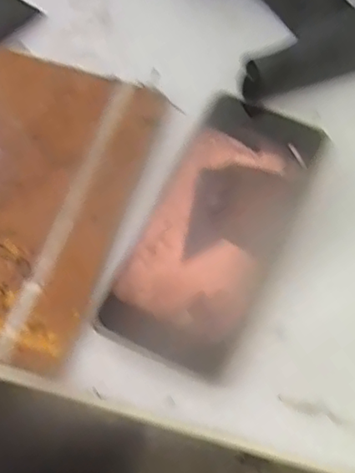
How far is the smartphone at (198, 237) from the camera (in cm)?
32.6
